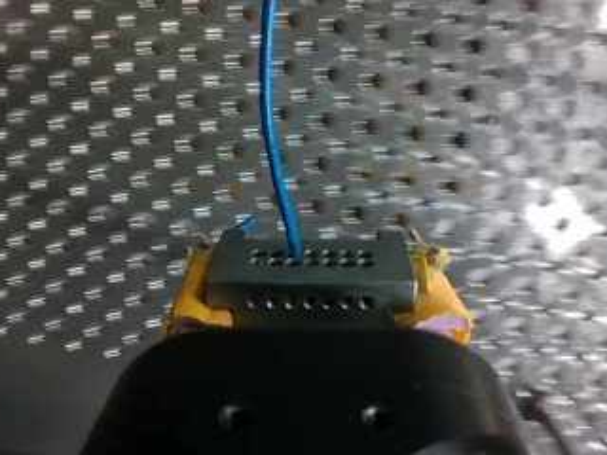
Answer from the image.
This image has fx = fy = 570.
What's the camera depth reading for the surface at (27, 152) (centimeters)?
Answer:
27.7 cm
distance from the surface at (145, 370) to the surface at (287, 72) (centimeters)?
Answer:
20.4 cm
How much is the distance from the surface at (171, 429) to the surface at (528, 302) (centimeters)?
Answer:
23.6 cm
Next: depth of the surface at (429, 105) minus depth of the surface at (145, 370). [centimeters]
Answer:
17.4 cm
